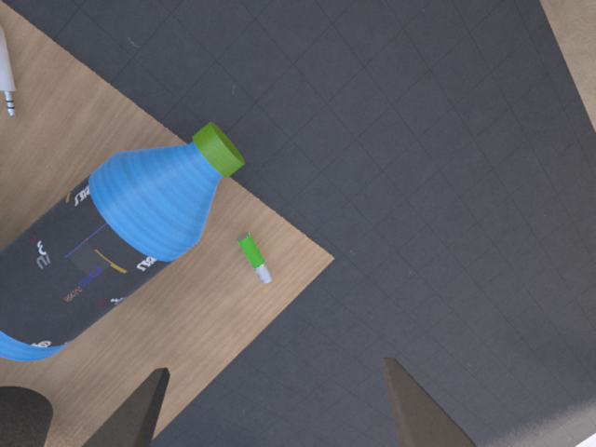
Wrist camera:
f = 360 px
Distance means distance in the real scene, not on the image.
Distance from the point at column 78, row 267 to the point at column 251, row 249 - 11 cm
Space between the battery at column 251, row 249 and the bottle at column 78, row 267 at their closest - 4 cm
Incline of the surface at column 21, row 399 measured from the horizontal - 82°
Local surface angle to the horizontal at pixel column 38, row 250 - 43°
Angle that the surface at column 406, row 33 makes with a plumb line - 90°
